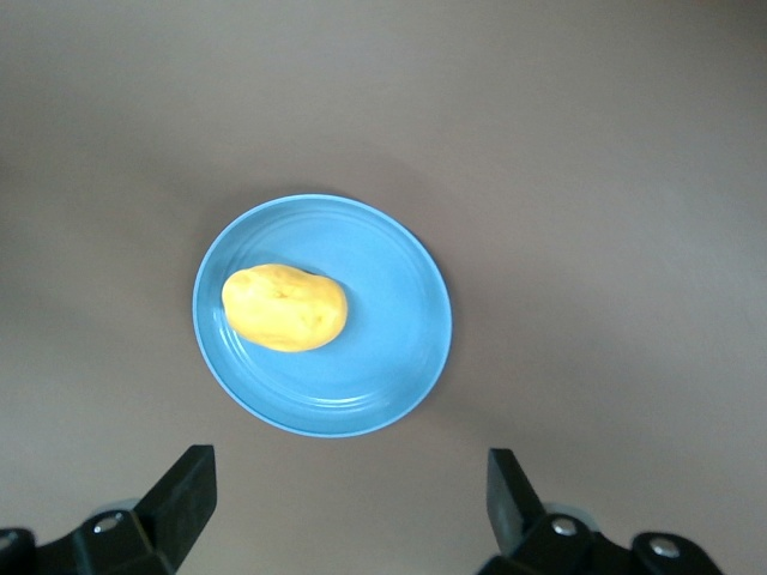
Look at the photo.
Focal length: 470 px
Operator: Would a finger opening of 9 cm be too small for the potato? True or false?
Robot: false
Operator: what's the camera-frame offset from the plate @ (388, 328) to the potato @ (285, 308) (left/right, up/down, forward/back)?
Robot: left by 7.1 cm, up by 1.8 cm and back by 4.6 cm
